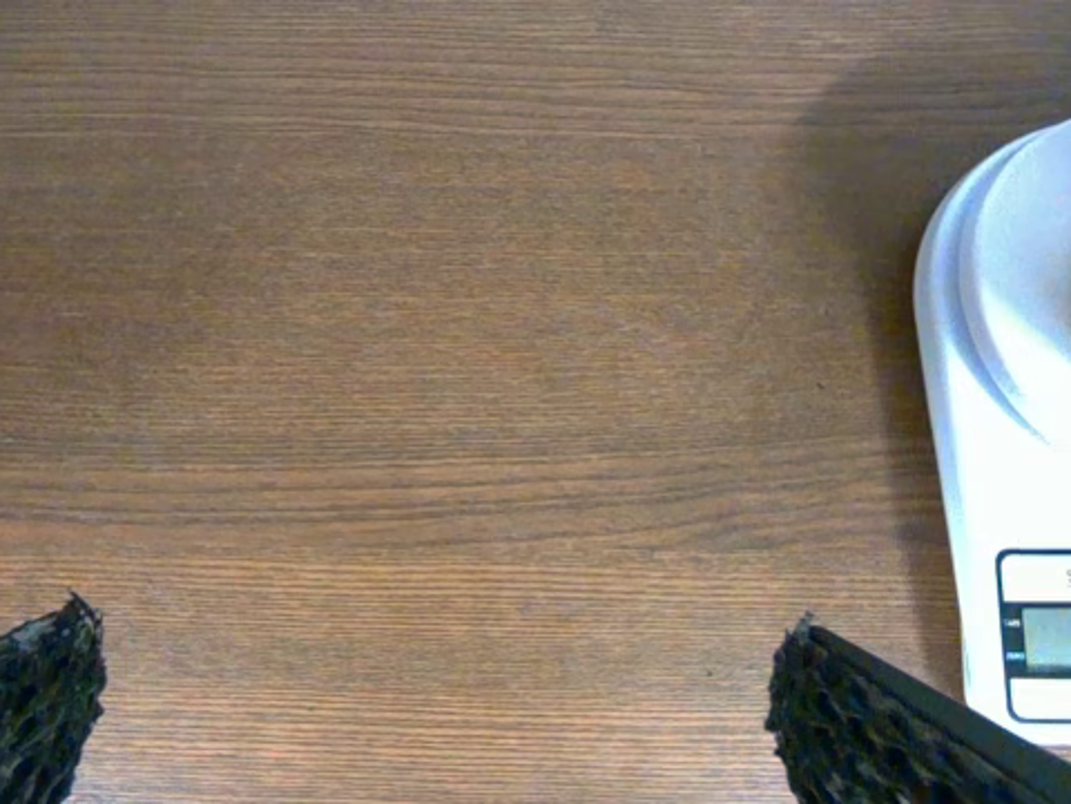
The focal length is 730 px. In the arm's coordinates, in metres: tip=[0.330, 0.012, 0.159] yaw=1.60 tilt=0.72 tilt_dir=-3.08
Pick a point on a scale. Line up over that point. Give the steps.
Scale: pixel (1045, 432)
Spot straight below the gripper: (462, 622)
Error right in the image ≈ 0.197 m
Error up in the image ≈ 0.063 m
Image right, in the arm's axes = (cos(yaw), sin(yaw)) = (cos(1.60), sin(1.60)) = (-0.029, 1.000)
Image up, in the arm's axes = (-sin(yaw), cos(yaw)) = (-1.000, -0.029)
Move = error right × image right + error up × image up = 0.197 × (-0.029, 1.000) + 0.063 × (-1.000, -0.029) = (-0.069, 0.195) m
Goal = tip + move = (0.330, 0.012) + (-0.069, 0.195) = (0.261, 0.207) m
Length of the move = √((-0.069)² + 0.195²) = 0.207 m
Lined up before moving (within 0.02 m)? 0.207 ≥ 0.02, so no
